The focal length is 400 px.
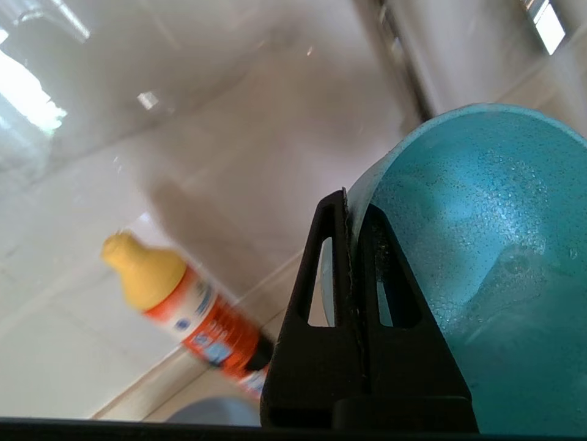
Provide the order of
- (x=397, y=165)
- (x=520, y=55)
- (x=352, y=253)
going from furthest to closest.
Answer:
(x=520, y=55), (x=397, y=165), (x=352, y=253)

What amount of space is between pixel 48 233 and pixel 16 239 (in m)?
0.029

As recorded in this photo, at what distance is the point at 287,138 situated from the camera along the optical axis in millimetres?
439

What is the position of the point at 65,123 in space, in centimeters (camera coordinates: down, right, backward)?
(-8.9, -20.8, -36.7)

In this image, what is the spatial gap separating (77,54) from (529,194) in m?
0.365

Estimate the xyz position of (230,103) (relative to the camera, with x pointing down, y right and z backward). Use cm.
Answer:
(-11.9, -6.4, -40.5)

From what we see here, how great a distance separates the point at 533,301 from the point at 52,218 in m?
0.420

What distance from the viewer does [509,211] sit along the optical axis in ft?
0.536

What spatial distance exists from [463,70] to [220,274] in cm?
38.3

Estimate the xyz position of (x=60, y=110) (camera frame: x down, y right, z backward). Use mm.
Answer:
(-99, -210, -361)

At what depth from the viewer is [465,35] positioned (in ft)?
1.493

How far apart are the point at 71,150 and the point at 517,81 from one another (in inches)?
20.67

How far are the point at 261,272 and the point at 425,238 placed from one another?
348 millimetres

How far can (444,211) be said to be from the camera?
0.166 meters

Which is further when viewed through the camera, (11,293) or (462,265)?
(11,293)

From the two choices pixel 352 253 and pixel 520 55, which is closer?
pixel 352 253

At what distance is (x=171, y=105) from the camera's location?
389mm

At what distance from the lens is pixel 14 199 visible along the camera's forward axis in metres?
0.383

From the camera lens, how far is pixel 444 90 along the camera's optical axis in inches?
18.58

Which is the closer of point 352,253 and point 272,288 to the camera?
point 352,253

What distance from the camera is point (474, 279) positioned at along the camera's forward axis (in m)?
0.168

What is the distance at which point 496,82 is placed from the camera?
490 millimetres

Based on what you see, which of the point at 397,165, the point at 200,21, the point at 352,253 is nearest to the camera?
the point at 352,253
